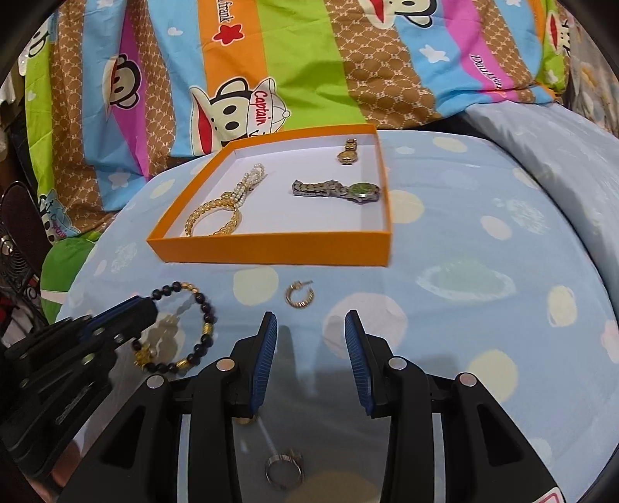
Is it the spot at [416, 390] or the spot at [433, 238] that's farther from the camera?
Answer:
spot at [433, 238]
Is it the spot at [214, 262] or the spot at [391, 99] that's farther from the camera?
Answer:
spot at [391, 99]
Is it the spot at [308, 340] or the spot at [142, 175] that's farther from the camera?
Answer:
spot at [142, 175]
